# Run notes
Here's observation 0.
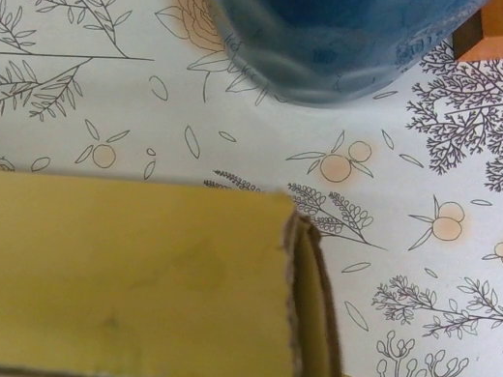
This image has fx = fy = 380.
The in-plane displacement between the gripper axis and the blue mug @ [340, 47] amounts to 2.3 centimetres right and 7.3 centimetres up.
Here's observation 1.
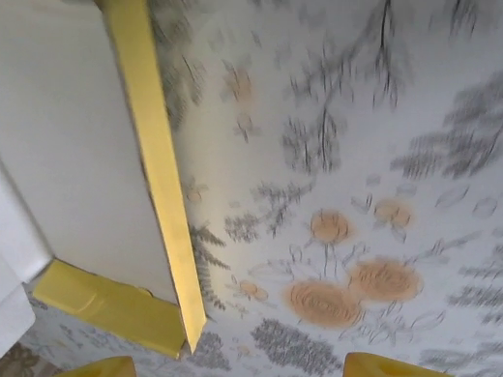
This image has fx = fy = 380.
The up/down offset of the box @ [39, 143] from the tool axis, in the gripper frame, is 2.8 centimetres up.
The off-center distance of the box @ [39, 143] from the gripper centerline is 10.6 centimetres left.
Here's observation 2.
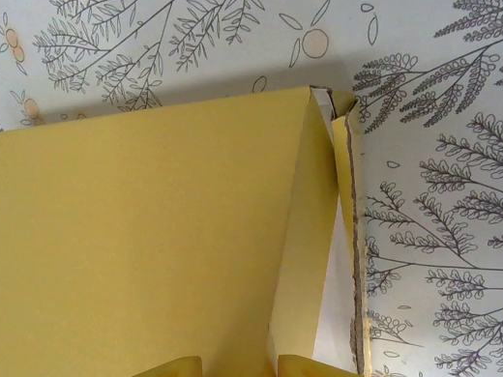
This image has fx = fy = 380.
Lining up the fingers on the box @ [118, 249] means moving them 4.0 centimetres left and 1.2 centimetres up.
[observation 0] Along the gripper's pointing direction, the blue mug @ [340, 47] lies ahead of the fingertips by 2.8 centimetres.
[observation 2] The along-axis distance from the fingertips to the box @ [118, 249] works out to 4.3 centimetres.
